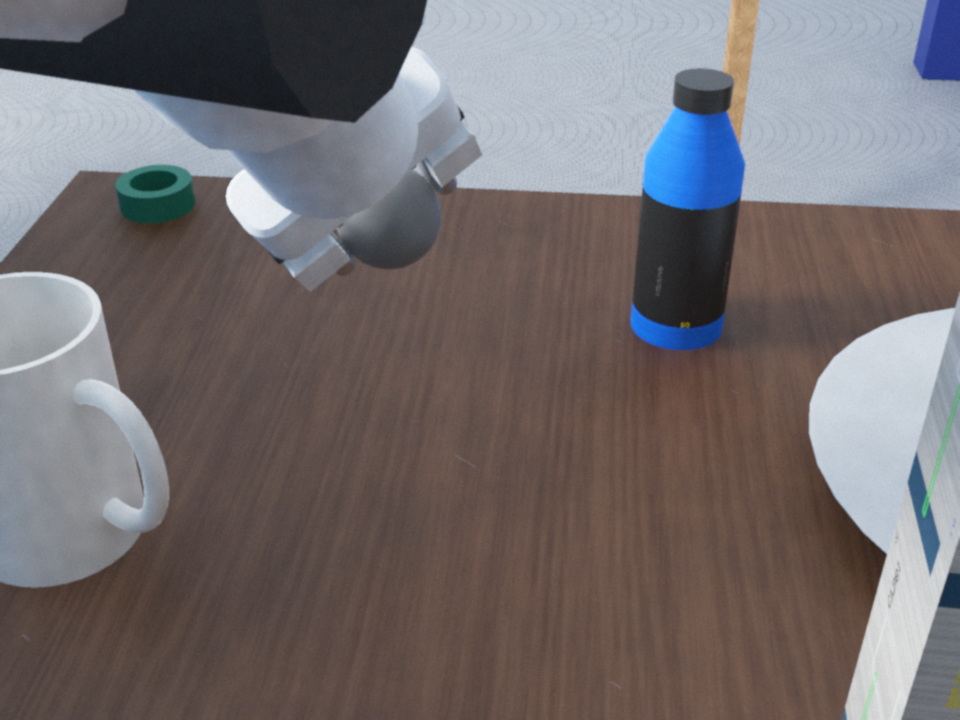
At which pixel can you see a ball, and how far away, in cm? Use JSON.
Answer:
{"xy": [395, 225], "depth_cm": 45.3}

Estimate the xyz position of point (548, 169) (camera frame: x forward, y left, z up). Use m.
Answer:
(2.500, -0.146, 0.407)

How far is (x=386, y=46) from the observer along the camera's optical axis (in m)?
0.27

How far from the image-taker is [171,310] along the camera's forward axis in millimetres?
697

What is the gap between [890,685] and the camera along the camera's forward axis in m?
0.38

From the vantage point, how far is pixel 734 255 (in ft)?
2.46

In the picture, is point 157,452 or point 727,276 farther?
point 727,276

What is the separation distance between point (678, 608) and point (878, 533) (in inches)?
3.70

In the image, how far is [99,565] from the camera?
520 millimetres

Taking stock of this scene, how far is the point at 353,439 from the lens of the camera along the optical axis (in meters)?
0.60

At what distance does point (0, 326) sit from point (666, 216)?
333 mm

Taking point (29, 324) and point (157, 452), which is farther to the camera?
point (29, 324)

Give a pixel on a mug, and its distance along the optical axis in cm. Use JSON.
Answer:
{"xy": [67, 438], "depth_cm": 47.9}

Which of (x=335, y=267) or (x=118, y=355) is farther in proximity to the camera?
(x=118, y=355)

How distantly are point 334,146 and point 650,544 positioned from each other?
27.1 centimetres

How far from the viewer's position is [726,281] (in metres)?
0.65

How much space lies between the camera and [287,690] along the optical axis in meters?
0.47

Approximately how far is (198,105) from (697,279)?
393mm

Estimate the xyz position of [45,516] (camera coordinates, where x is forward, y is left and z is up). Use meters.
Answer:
(0.492, 0.183, -0.066)
